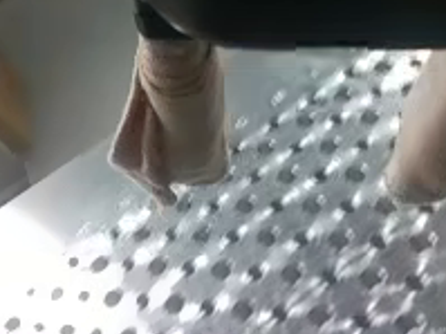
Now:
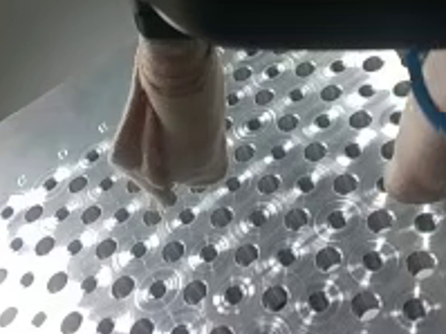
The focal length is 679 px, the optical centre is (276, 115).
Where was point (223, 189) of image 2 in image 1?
[267, 210]
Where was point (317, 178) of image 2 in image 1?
[359, 200]
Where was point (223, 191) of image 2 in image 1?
[267, 212]
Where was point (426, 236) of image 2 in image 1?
out of view
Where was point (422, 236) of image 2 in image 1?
out of view
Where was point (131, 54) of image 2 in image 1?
hidden
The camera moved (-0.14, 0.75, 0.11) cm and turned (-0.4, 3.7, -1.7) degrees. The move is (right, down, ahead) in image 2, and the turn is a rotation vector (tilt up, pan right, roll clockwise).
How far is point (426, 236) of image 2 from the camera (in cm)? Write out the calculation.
Same point in image 1: out of view, so can't triangulate
Depth by eye ≈ 20.2 cm
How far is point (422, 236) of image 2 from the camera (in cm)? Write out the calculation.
Same point in image 1: out of view, so can't triangulate
Depth by eye ≈ 20.2 cm
